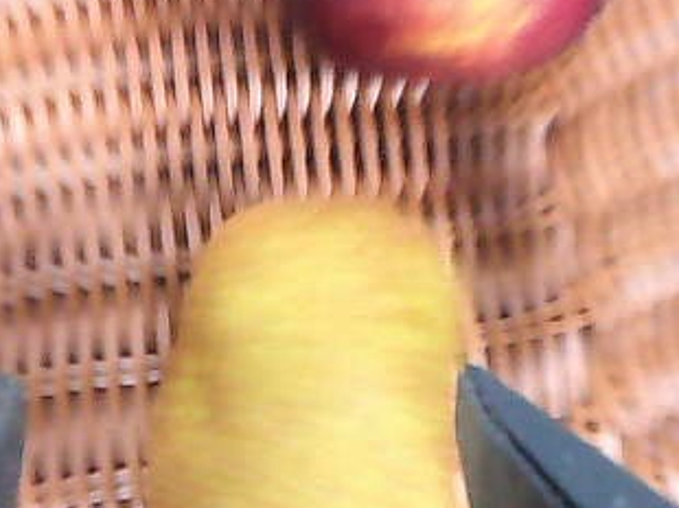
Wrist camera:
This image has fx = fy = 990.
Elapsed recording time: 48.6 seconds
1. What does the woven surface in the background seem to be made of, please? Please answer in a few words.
Wicker or a similar material
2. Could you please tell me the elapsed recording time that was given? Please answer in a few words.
48.6 seconds
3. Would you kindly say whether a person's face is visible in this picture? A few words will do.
No, none is visible.
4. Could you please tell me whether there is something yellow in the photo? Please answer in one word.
Yes
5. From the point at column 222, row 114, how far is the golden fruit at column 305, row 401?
8.0 centimeters.
